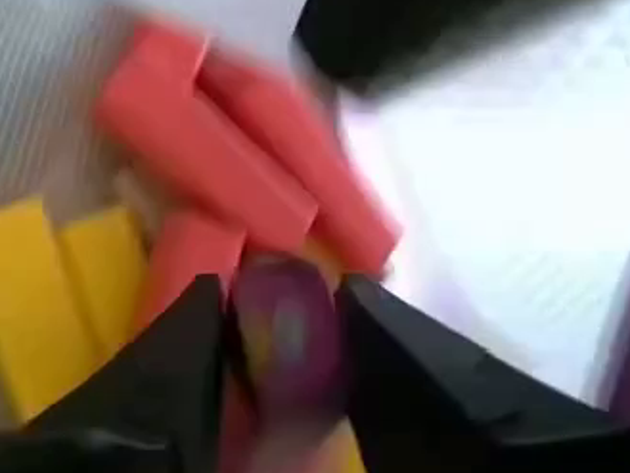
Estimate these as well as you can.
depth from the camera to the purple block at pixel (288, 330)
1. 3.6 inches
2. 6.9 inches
1

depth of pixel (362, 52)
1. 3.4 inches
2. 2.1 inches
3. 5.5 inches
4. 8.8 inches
1

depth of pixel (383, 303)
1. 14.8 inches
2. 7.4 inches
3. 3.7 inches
3

